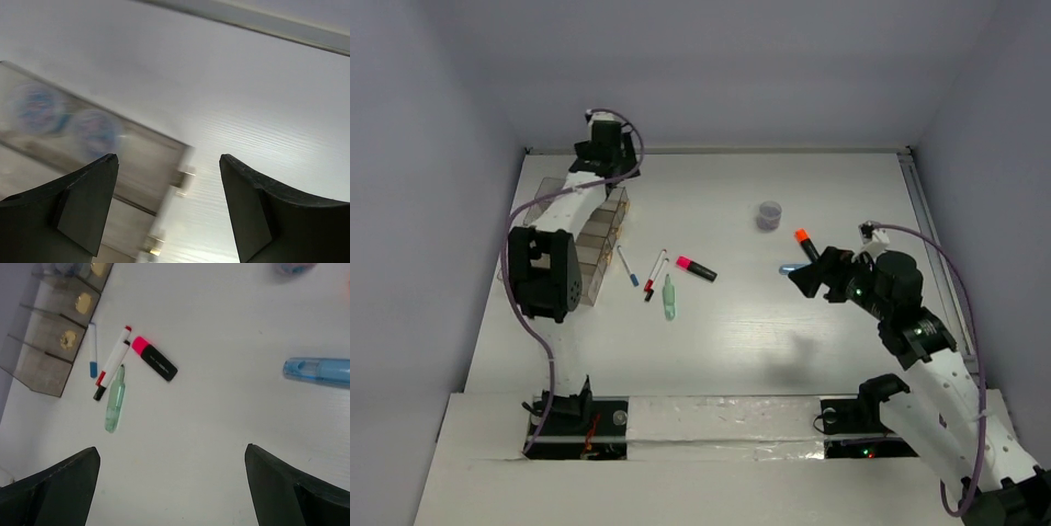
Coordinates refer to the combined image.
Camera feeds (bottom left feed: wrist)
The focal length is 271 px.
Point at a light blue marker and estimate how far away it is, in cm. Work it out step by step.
Location: (337, 372)
Edges: (340, 387), (341, 359)
Span in the image = √((341 - 340)² + (387 - 359)²) = 28 px
True span ≈ 2.8 cm
Distance = focal length × true span / span in the image = 271 × 2.8 / 28 = 27.1 cm
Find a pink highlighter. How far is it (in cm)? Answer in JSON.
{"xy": [155, 358], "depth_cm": 41.8}
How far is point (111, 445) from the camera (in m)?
0.456
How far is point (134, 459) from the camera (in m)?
0.421
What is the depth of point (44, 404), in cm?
60.6
